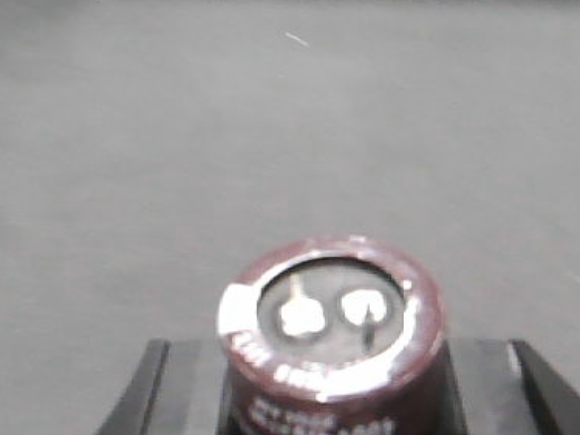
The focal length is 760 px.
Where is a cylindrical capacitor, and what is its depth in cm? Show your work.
Location: (331, 384)
Edge pixels: (235, 421), (444, 384)
Size in the image = √((444 − 235)² + (421 − 384)²) = 212 px
True size ≈ 2.8 cm
Depth = focal length × true size / size in the image = 760 × 2.8 / 212 = 10.0 cm
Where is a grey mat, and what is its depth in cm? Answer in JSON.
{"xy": [27, 184], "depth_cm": 61.3}
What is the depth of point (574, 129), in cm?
67.1
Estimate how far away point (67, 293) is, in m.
0.528
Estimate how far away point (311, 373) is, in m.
0.098
